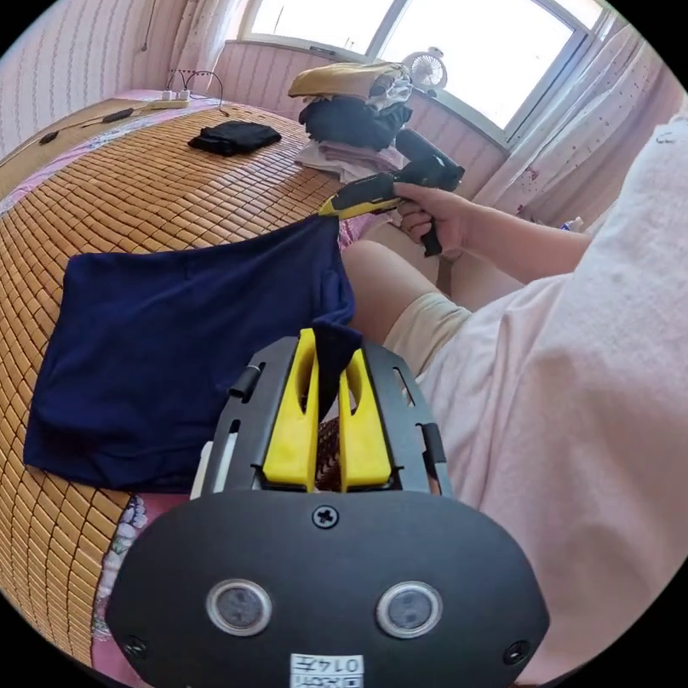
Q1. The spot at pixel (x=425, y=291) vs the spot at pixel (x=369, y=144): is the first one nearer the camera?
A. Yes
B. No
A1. A

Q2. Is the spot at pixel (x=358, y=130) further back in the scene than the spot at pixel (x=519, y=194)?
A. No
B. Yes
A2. A

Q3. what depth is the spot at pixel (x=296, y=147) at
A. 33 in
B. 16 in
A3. A

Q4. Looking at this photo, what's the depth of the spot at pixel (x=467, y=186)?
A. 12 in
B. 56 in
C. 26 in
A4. B

